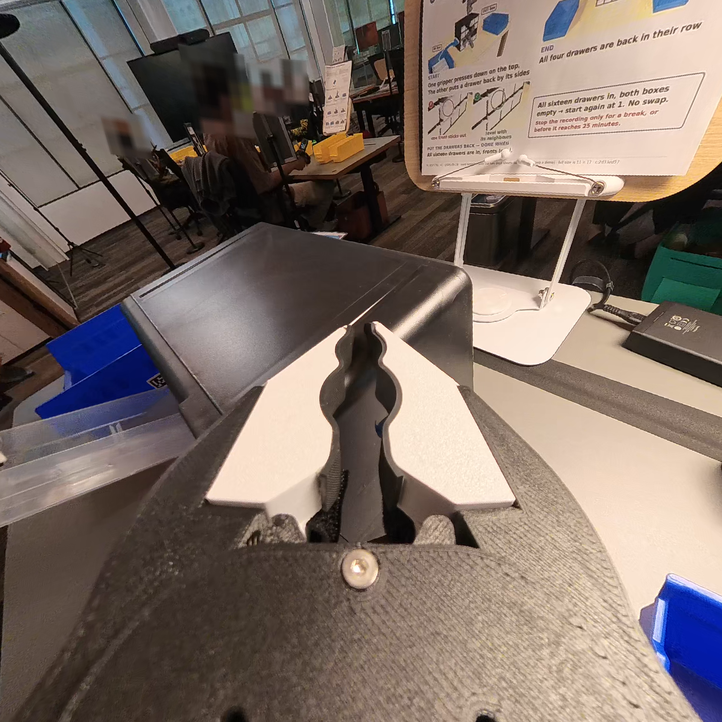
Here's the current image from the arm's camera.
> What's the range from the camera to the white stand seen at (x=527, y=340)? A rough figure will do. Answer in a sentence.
The white stand seen at (x=527, y=340) sits 39 cm from the camera.
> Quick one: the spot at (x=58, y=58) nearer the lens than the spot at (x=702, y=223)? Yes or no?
no
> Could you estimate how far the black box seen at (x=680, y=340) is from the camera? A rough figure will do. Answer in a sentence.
The black box seen at (x=680, y=340) is at a depth of 31 cm.
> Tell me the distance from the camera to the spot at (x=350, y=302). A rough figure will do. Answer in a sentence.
From where the picture was taken, the spot at (x=350, y=302) is about 18 cm away.
